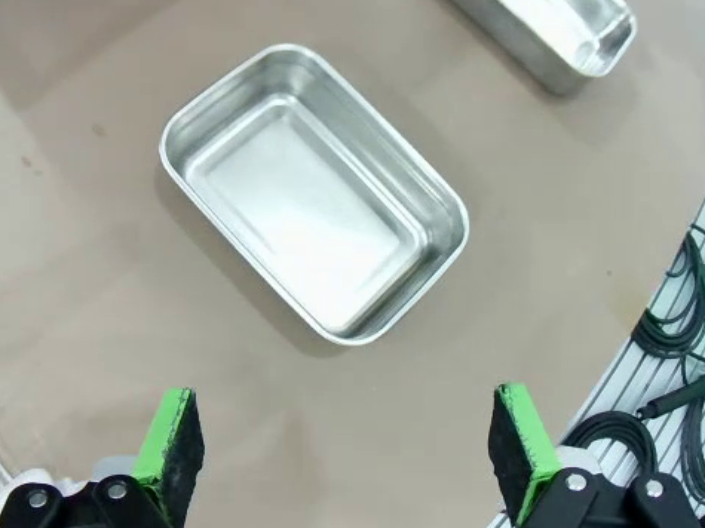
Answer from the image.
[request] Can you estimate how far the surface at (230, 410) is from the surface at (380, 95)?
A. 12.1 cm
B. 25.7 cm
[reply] B.
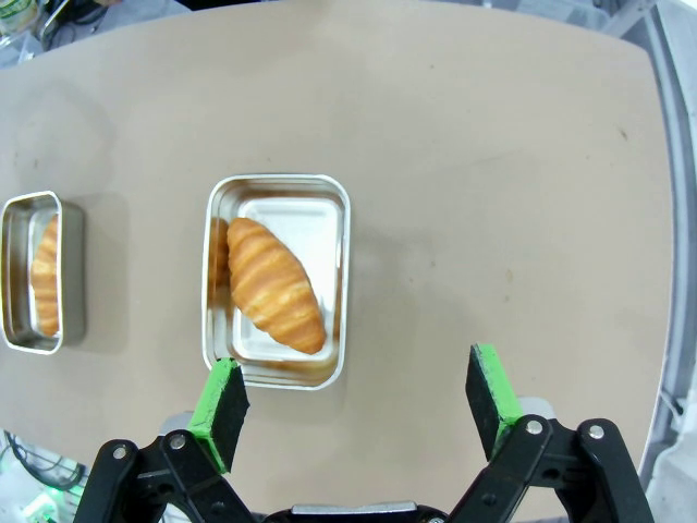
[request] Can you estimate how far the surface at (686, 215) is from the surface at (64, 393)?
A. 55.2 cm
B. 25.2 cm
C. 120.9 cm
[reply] C.
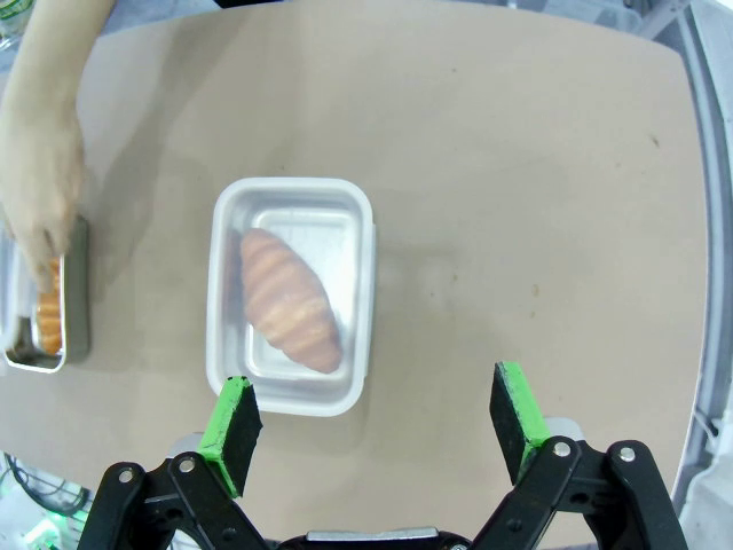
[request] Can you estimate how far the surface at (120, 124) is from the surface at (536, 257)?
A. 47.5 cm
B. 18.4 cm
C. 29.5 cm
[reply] A.
